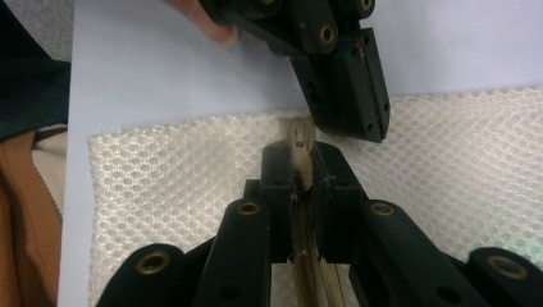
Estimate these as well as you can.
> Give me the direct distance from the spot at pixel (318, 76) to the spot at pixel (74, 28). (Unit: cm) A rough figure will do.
Straight line: 12 cm.
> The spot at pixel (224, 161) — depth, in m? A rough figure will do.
The camera is 0.12 m from the spot at pixel (224, 161).
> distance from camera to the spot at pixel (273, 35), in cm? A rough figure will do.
7 cm.
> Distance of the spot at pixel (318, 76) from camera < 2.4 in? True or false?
false
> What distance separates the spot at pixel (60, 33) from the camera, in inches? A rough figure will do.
32 in or so.
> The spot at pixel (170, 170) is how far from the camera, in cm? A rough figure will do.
Maybe 11 cm.
